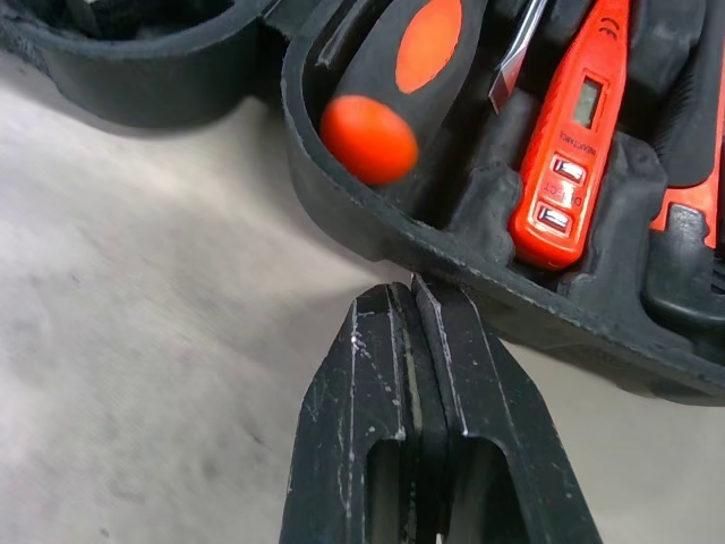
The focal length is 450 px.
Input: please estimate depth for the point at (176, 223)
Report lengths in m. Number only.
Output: 0.100
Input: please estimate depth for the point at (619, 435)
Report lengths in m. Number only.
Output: 0.104
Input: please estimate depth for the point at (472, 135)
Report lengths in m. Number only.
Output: 0.113
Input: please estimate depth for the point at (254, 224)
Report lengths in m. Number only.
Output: 0.104
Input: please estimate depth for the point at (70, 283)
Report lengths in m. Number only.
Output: 0.093
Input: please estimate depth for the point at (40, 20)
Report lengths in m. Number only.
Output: 0.092
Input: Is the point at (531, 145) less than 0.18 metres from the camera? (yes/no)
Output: yes
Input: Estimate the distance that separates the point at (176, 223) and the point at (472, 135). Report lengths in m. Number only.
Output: 0.074
